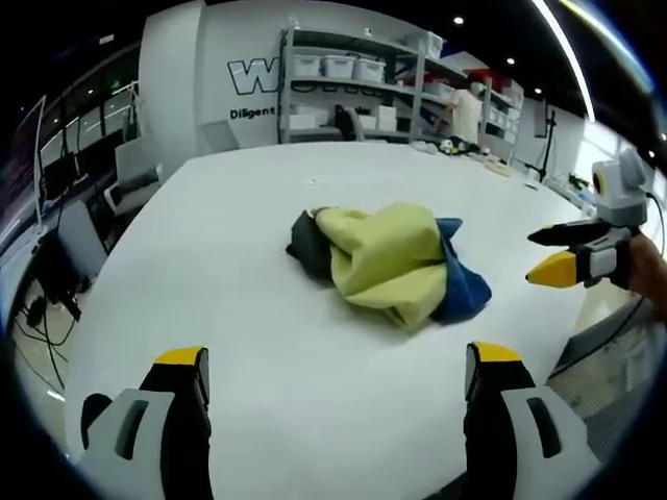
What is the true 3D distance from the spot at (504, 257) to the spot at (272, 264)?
38.8 cm.
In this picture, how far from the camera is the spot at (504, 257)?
31.7 cm.
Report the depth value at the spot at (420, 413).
13.7 cm.
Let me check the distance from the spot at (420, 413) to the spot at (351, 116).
185.8 cm.
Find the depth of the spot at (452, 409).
13.5 cm.
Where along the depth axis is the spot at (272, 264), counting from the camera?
27.8 cm.
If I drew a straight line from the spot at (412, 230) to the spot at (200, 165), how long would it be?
86.5 cm.
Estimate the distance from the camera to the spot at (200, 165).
71.6 cm.
